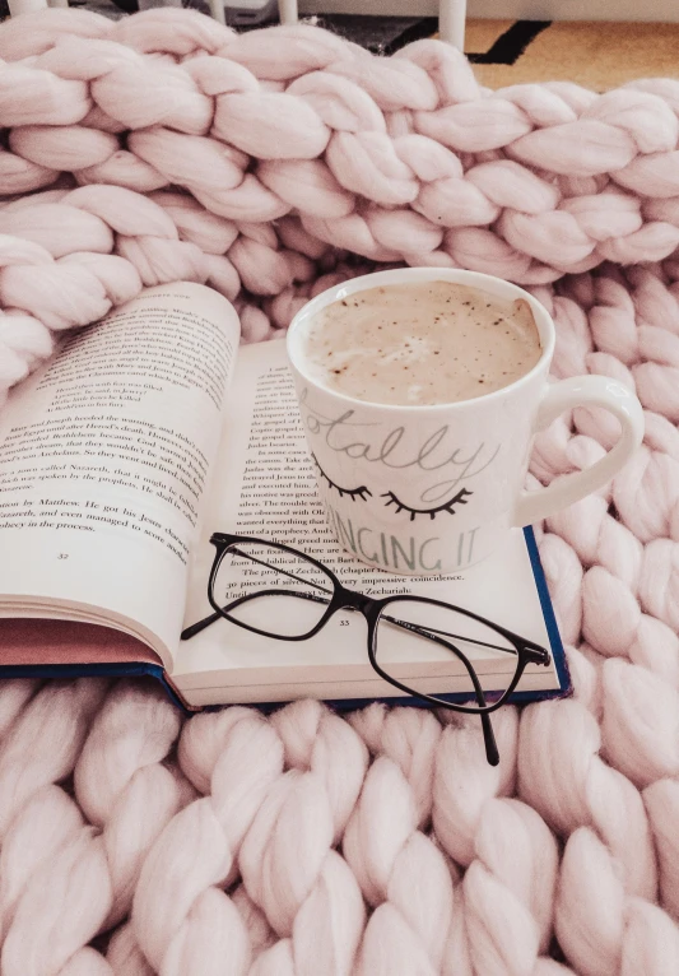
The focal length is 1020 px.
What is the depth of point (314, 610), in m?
0.378
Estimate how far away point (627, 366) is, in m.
0.489
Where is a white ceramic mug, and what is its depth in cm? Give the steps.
Location: (446, 449)
Edge pixels: (316, 464), (642, 426)
Size in pixels = sqrt((642 - 316)^2 + (464 - 426)^2) = 328 px
Physical size ≈ 11.7 cm
Depth = focal length * physical size / size in pixels = 1020 * 11.7 / 328 = 36.4 cm
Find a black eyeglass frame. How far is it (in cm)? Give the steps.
Location: (372, 622)
Edge pixels: (212, 568), (517, 683)
Size in pixels = sqrt((517 - 212)^2 + (683 - 568)^2) = 326 px
Physical size ≈ 12.0 cm
Depth = focal length * physical size / size in pixels = 1020 * 12.0 / 326 = 37.5 cm
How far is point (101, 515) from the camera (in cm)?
37.9
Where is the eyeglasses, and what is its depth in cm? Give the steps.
Location: (390, 622)
Edge pixels: (212, 568), (517, 681)
Size in pixels = sqrt((517 - 212)^2 + (681 - 568)^2) = 325 px
Physical size ≈ 11.9 cm
Depth = focal length * physical size / size in pixels = 1020 * 11.9 / 325 = 37.3 cm
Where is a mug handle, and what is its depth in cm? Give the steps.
Location: (605, 464)
Edge pixels: (530, 524), (617, 381)
Size in pixels = sqrt((617 - 530)^2 + (524 - 381)^2) = 167 px
Physical size ≈ 5.9 cm
Depth = focal length * physical size / size in pixels = 1020 * 5.9 / 167 = 36.0 cm
